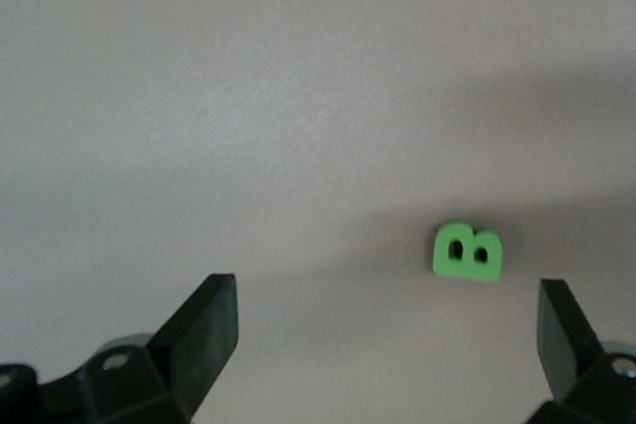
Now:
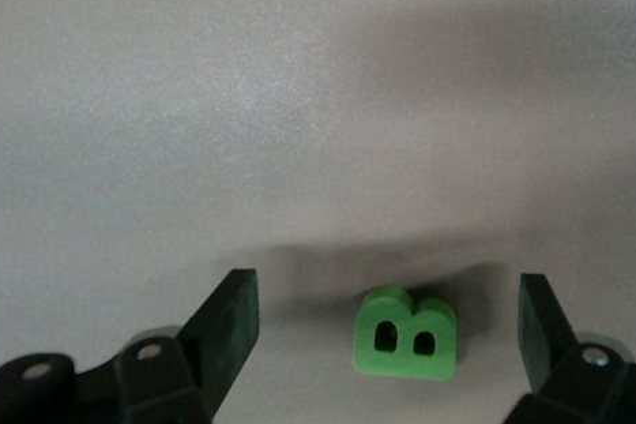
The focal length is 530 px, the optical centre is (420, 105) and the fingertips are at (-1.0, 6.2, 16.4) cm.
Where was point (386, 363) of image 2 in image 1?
[455, 268]
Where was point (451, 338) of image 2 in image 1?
[498, 253]
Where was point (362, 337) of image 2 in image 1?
[439, 250]
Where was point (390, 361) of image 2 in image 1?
[458, 267]
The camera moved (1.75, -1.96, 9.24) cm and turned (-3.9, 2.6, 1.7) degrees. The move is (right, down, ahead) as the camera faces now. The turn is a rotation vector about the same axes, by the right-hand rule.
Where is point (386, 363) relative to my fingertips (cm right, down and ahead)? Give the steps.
Match in image 1: (455, 268)
Lens distortion: small
Corrected for the turn = (455, 268) rotated by (3.9, -2.6, -1.7) degrees = (435, 228)
Shift in y = 228 - 363 = -135 px
Pixels from centre = 228 - 105 = 123 px
Depth = (focal length * move down - pixels from centre * move ahead) / shift = (530 * (-1.96) - 123 * 9.24) / (-135) = (-1038.8 - 1136.52) / (-135) = -2175.32 / (-135) = 16.1 cm
Right of the camera = (x - centre x) * depth / focal length = (386 - 420) * 16.1 / 530 = -1.0 cm
Down from the camera = (y - centre y) * depth / focal length = (363 - 105) * 16.1 / 530 = 7.8 cm
Offset = (right, down, depth) - fingertips = (-1.0, 7.8, 16.1) - (-1.0, 6.2, 16.4) = (0.0, 1.6, -0.3) cm
If I closed now, would that point be between the fingertips? maybe
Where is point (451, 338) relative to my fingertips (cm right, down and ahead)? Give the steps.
Match in image 1: (498, 253)
Lens distortion: small
Corrected for the turn = (498, 253) rotated by (3.9, -2.6, -1.7) degrees = (476, 212)
Shift in y = 212 - 338 = -126 px
Pixels from centre = 212 - 105 = 107 px
Depth = (focal length * move down - pixels from centre * move ahead) / shift = (530 * (-1.96) - 107 * 9.24) / (-126) = (-1038.8 - 988.68) / (-126) = -2027.48 / (-126) = 16.1 cm
Right of the camera = (x - centre x) * depth / focal length = (451 - 420) * 16.1 / 530 = 0.9 cm
Down from the camera = (y - centre y) * depth / focal length = (338 - 105) * 16.1 / 530 = 7.1 cm
Offset = (right, down, depth) - fingertips = (0.9, 7.1, 16.1) - (-1.0, 6.2, 16.4) = (1.9, 0.9, -0.3) cm
If I closed now, would that point be between the fingertips? yes
